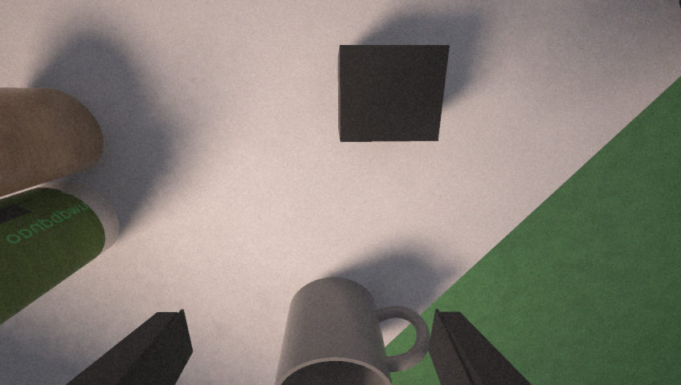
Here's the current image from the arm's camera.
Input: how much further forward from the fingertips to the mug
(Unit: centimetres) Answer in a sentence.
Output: The forward distance from the fingertips along the approach axis to the mug is 8.1 cm.
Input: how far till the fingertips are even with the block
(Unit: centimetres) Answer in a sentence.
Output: Along where the gripper points, the separation between its tips and the block is 8.9 cm.
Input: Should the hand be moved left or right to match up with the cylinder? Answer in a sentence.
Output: The lateral correction needed for the cylinder is to the left.
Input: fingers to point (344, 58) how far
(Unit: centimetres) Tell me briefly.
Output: Right now, point (344, 58) is 12.2 cm from the gripper tips.
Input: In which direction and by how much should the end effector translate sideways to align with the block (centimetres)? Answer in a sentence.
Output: To line the gripper up with the block, it needs to move 3.7 cm to the right.
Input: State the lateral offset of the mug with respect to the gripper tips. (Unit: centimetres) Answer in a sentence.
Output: To line the gripper up with the mug, it needs to move 1.2 cm to the right.
